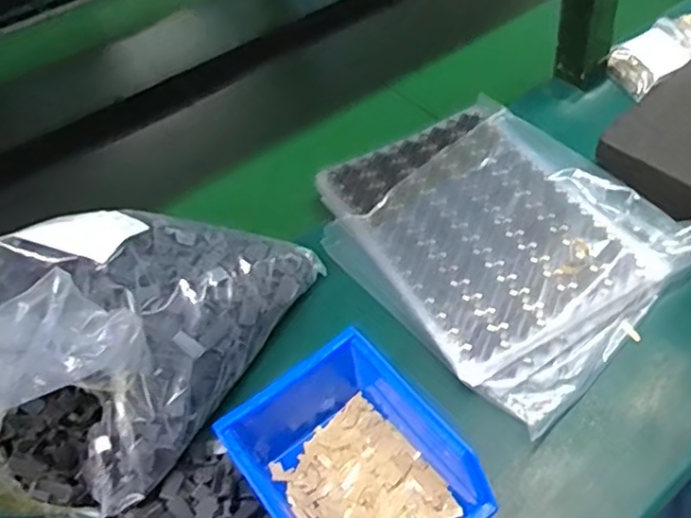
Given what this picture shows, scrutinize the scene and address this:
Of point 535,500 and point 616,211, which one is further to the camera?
point 616,211

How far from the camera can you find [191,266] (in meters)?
0.453

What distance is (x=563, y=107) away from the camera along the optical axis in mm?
639

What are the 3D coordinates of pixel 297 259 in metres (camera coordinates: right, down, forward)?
(-0.037, 0.000, 0.506)

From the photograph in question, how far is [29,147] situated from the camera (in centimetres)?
74.4

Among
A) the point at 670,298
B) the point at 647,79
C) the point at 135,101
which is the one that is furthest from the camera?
the point at 135,101

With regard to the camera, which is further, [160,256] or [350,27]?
[350,27]

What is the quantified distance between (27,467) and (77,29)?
77.8cm

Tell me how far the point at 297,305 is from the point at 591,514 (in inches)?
10.63

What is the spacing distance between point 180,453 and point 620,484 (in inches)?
11.27

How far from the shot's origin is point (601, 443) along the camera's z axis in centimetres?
40.6

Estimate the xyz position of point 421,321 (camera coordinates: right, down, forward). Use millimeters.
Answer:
(59, 48, 472)

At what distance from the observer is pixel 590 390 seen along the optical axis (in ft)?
1.414

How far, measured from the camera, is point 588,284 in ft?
1.528

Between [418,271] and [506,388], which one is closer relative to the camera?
[506,388]

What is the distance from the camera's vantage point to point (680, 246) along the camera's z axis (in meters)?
0.478

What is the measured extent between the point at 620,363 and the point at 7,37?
3.101 ft

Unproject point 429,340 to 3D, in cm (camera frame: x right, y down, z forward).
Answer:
(6.5, 6.2, 46.3)

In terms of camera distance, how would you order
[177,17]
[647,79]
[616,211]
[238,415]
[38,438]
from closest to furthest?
[238,415], [38,438], [616,211], [647,79], [177,17]

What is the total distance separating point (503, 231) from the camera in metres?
0.518

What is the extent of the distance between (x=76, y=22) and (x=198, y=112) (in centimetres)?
36.3

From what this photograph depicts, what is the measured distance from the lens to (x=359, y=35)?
807mm

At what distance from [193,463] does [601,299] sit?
32.1 centimetres
